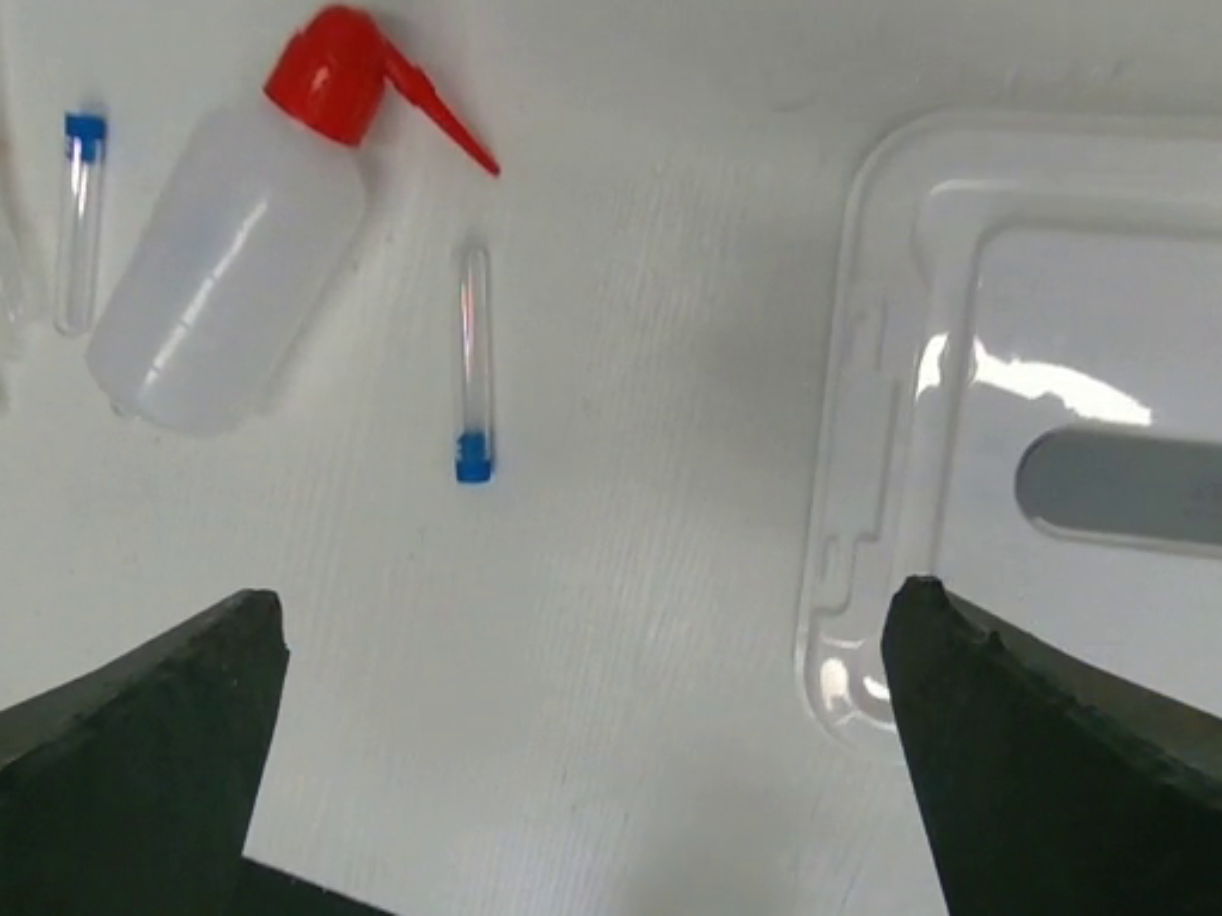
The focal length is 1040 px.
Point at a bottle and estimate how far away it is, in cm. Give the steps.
Pixel: (257, 218)
Opposite edges: (100, 388), (423, 75)
Apparent size = sqrt((423 - 100)**2 + (388 - 75)**2) = 450 px
Physical size ~ 15.1 cm
Depth = focal length * physical size / apparent size = 1040 * 15.1 / 450 = 34.9 cm
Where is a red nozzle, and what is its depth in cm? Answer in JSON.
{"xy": [340, 63], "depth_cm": 31.9}
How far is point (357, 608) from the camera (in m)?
0.41
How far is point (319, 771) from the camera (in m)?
0.43
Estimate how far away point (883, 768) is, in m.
0.37
